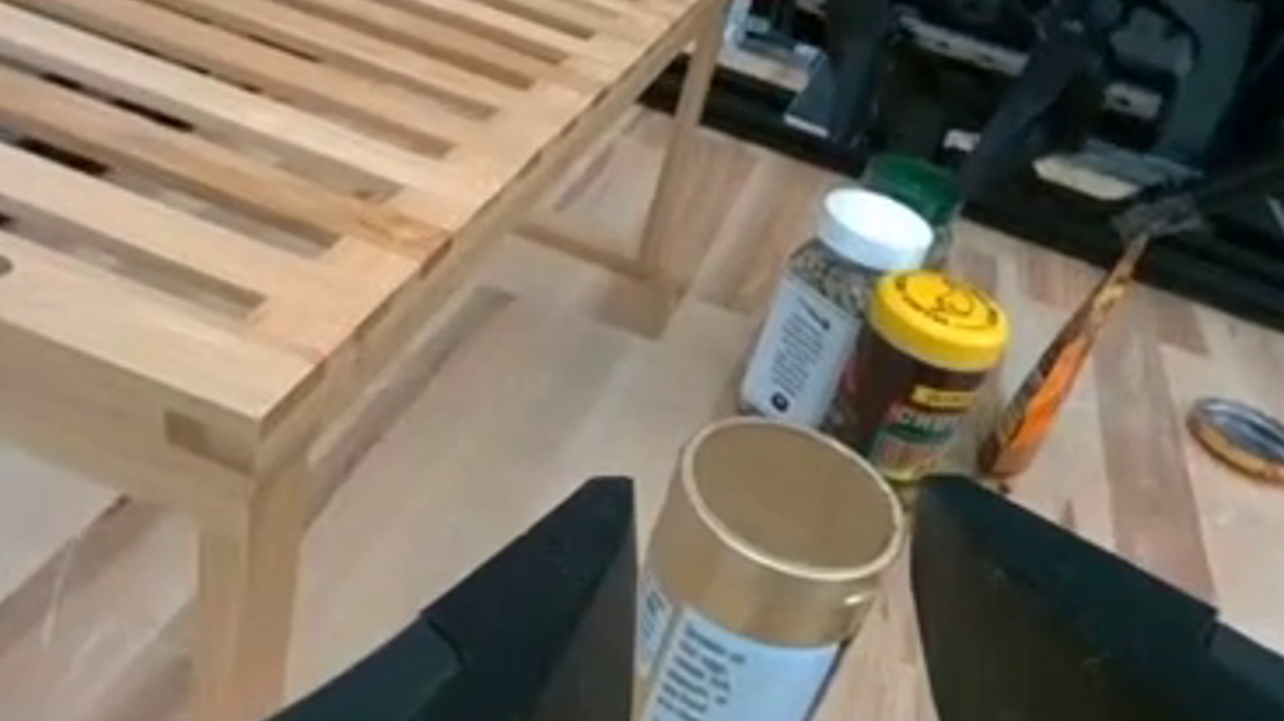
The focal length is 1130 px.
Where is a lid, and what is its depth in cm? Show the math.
Location: (939, 320)
Edges: (876, 299), (1006, 342)
Size in the image = √((1006 − 876)² + (342 − 299)²) = 137 px
Physical size ≈ 4.6 cm
Depth = focal length × physical size ÷ size in the image = 1130 × 4.6 ÷ 137 = 37.9 cm
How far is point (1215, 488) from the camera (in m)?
0.533
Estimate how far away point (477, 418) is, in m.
0.491
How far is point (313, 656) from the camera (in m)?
0.362
